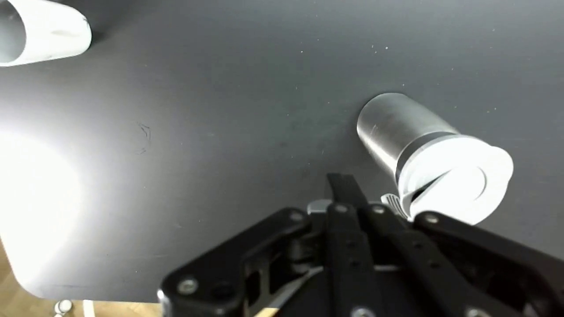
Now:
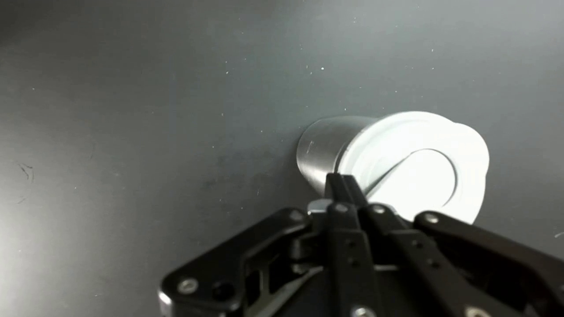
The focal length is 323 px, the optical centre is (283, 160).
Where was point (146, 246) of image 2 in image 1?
[234, 188]
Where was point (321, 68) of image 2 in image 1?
[386, 47]
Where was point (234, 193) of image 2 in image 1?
[303, 151]
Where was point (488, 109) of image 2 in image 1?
[539, 85]
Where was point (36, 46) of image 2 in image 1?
[145, 29]
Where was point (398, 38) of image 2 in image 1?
[461, 18]
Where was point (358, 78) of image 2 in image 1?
[419, 56]
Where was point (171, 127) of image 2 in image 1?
[253, 98]
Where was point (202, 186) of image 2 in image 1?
[278, 145]
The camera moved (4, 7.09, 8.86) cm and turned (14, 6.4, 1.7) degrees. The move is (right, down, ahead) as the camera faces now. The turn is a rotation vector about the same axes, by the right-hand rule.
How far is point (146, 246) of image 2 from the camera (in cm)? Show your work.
Same point in image 1: (234, 188)
Lens distortion: small
Without the rotation = (234, 188) rotated by (-14, -6.4, -1.7) degrees = (195, 275)
Parallax in x = 195 - 146 = 49 px
Pixels from centre = 195 - 283 = -88 px
Depth = (focal length * move right - pixels from centre * move ahead) / parallax = (323 * 4 - (-88) * 8.86) / 49 = (1292 - (-779.68)) / 49 = 2071.68 / 49 = 42.3 cm
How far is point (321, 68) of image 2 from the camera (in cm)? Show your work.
Same point in image 1: (386, 47)
Lens distortion: small
Without the rotation = (386, 47) rotated by (-14, -6.4, -1.7) degrees = (341, 130)
Parallax in y = 130 - 68 = 62 px
Pixels from centre = 130 - 160 = -30 px
Depth = (focal length * move down - pixels from centre * move ahead) / parallax = (323 * 7.09 - (-30) * 8.86) / 62 = (2290.07 - (-265.8)) / 62 = 2555.87 / 62 = 41.2 cm
